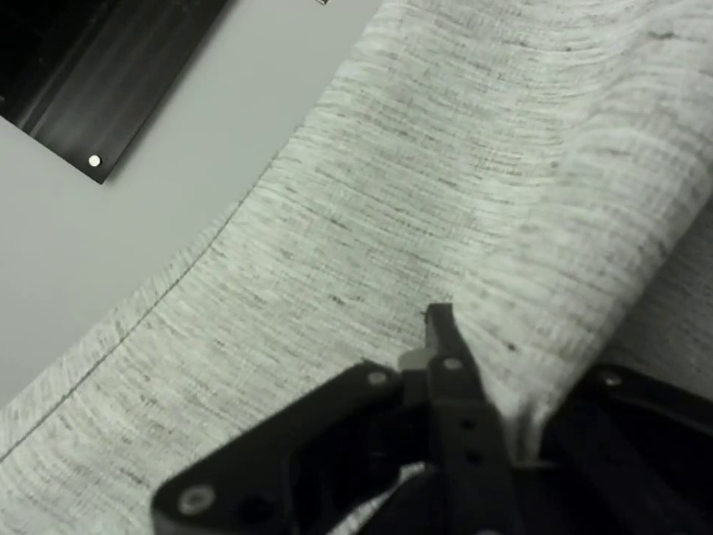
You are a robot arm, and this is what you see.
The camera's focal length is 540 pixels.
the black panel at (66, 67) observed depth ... 116.8 cm.
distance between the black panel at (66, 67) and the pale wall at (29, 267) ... 43.7 cm.
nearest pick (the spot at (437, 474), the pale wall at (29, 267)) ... The spot at (437, 474).
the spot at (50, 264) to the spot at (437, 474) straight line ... 124.8 cm.
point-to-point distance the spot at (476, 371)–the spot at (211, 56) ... 120.7 cm.
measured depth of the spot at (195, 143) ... 118.9 cm.
